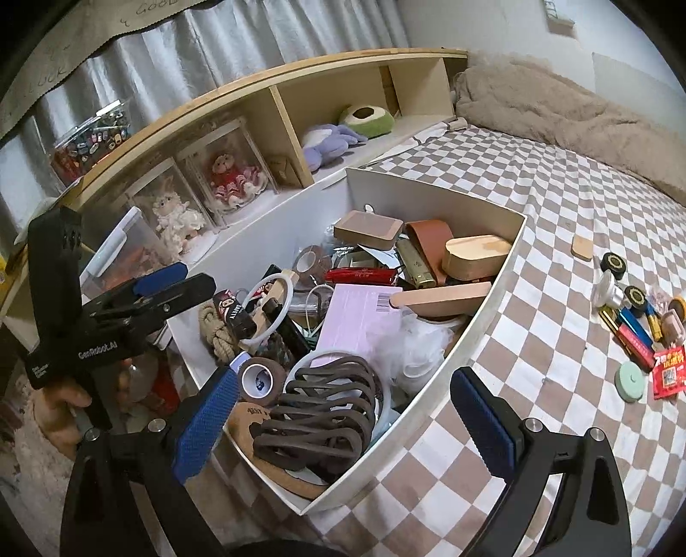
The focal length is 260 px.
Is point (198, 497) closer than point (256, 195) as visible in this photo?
Yes

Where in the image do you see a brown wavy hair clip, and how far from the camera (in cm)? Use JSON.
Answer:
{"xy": [322, 411], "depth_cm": 13.8}

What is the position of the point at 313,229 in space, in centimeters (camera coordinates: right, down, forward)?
(-4.5, -9.3, 36.6)

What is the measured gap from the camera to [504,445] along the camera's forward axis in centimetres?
6.1

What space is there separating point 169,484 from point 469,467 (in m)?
0.225

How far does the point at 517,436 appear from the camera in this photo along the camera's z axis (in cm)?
6.0

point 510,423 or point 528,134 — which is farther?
point 528,134

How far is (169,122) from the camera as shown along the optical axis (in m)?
0.287

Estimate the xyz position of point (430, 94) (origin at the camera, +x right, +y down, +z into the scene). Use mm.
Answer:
(324, -763, 750)

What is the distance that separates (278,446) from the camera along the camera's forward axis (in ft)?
0.357

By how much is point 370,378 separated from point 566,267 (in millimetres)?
351

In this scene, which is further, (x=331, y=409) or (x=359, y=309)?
(x=359, y=309)

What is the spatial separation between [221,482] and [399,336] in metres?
0.258

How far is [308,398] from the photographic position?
14.9 cm

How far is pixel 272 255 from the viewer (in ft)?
1.088

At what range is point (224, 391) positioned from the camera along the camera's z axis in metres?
0.097

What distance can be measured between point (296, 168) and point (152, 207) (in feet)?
1.041

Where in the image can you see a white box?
[485, 326]

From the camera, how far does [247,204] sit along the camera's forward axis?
21.38 inches
